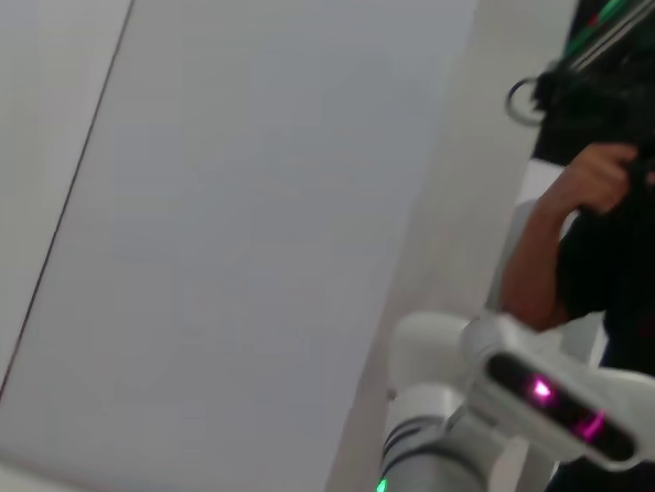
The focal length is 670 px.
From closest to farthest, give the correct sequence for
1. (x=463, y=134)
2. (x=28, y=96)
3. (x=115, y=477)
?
(x=28, y=96) → (x=115, y=477) → (x=463, y=134)

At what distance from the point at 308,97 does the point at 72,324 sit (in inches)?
14.48

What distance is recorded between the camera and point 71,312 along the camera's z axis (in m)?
0.747

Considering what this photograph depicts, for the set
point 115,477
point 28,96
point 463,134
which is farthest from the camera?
point 463,134

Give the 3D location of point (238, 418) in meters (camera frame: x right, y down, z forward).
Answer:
(-0.099, 0.194, 0.750)

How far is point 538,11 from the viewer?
59.97 inches

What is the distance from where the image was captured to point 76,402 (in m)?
0.744

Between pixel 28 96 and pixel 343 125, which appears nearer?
pixel 28 96

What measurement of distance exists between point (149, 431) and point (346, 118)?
0.416 m

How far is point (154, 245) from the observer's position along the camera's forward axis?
2.477 ft

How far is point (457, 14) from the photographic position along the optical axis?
0.778 metres

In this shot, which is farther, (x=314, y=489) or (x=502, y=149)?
(x=502, y=149)

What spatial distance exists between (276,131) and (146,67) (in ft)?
0.533

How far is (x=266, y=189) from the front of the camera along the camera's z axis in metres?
0.762

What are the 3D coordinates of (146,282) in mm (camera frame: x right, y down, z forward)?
(-204, 42, 753)

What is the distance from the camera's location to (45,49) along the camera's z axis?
2.035 feet

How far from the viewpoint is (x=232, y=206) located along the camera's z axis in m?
0.760

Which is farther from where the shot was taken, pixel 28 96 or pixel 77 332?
pixel 77 332

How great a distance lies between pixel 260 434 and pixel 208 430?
0.058 metres

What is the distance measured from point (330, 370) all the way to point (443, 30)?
1.339ft

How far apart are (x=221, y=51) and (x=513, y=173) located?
0.913 metres

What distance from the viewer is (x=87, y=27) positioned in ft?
2.273

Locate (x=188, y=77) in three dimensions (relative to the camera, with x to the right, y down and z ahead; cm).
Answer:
(-15.8, -19.1, 76.2)
